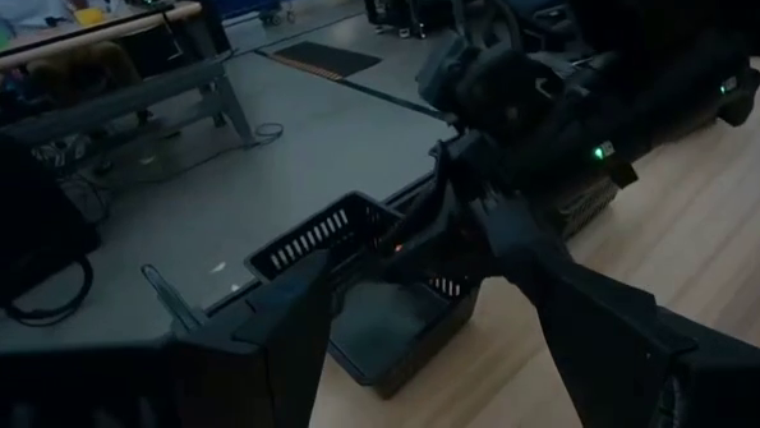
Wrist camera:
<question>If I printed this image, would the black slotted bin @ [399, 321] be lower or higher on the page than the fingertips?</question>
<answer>In the image, the black slotted bin @ [399, 321] appears lower than the fingertips.</answer>
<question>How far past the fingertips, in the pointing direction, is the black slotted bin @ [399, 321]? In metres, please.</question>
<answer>0.165 m or so.</answer>
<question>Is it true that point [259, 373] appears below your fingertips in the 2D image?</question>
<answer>Yes.</answer>
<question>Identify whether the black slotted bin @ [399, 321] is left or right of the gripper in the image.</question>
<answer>Left.</answer>
